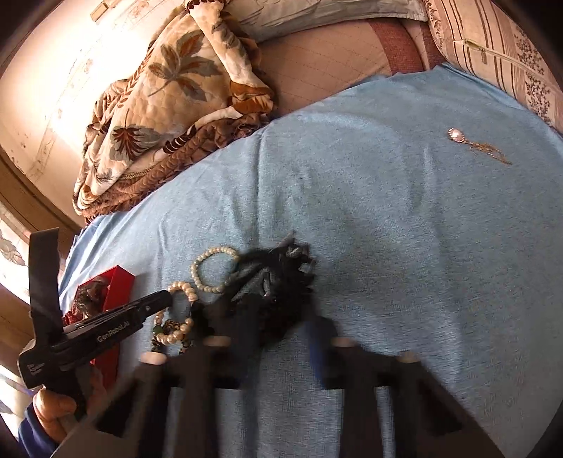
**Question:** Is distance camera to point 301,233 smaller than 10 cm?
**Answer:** no

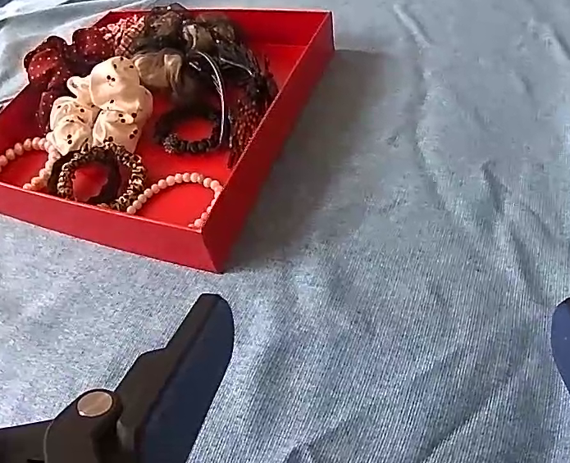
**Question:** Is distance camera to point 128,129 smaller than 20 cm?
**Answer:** no

